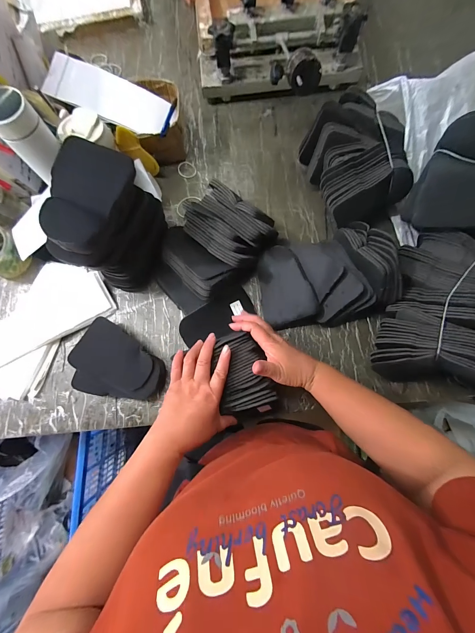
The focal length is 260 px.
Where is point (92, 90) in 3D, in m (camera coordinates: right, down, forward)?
(-0.286, -0.445, 0.517)

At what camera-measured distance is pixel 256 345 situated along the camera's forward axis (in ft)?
1.35

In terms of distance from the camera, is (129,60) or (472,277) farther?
(129,60)

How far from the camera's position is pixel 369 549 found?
18.4 cm

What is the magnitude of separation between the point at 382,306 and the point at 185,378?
36.8 cm

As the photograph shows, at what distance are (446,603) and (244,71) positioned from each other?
0.85 m

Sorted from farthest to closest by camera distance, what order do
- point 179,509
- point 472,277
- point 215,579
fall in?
point 472,277 > point 179,509 > point 215,579

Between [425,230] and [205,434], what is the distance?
1.557ft

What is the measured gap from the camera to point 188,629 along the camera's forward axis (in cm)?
16.4

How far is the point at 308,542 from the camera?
0.19 meters

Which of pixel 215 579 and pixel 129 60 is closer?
pixel 215 579

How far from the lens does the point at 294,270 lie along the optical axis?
489mm

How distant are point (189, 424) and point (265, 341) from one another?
16.0 cm

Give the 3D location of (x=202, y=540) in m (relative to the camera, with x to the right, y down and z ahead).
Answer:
(-0.028, 0.177, 0.207)

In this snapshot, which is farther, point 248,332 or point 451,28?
point 451,28

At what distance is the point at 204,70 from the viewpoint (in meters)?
0.60

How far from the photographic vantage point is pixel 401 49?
2.049 ft

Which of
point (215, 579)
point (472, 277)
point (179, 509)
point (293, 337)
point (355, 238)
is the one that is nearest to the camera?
point (215, 579)

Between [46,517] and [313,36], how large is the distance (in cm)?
139.8

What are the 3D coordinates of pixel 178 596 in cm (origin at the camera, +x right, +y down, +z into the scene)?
(-4.1, 19.2, 18.1)

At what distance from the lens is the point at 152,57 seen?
25.81 inches

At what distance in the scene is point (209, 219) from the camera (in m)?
0.48
